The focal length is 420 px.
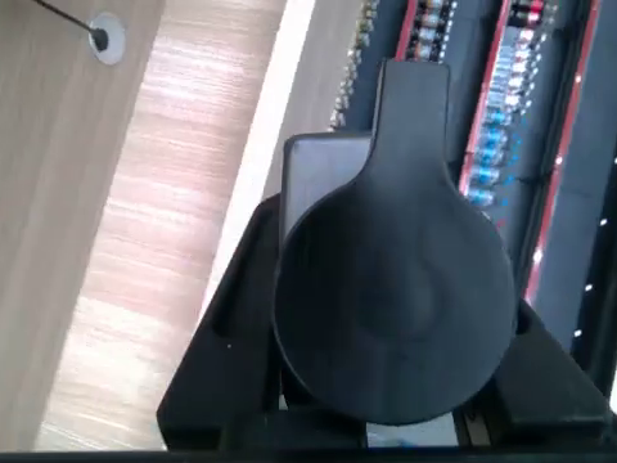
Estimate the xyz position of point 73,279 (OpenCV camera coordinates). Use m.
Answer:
(-0.301, 0.061, 0.542)

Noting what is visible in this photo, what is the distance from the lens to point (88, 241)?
0.55m

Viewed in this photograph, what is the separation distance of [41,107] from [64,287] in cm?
22.4

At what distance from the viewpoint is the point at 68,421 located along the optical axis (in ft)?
1.80

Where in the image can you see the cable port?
[99,36]

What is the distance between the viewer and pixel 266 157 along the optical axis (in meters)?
0.35

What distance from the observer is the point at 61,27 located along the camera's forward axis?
42.7 cm

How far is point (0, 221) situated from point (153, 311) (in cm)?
19.8

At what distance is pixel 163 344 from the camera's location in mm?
537

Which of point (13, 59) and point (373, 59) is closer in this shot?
point (13, 59)

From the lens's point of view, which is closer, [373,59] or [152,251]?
[152,251]

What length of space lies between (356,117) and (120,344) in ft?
6.50

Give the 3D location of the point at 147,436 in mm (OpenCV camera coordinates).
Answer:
(-203, 259, 533)

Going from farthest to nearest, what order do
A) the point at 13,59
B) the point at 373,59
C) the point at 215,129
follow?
the point at 373,59, the point at 215,129, the point at 13,59

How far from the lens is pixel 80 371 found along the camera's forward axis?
1.814 feet

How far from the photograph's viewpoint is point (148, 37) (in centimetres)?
55.5

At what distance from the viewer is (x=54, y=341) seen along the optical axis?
1.765 feet

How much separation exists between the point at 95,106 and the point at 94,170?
0.08 metres
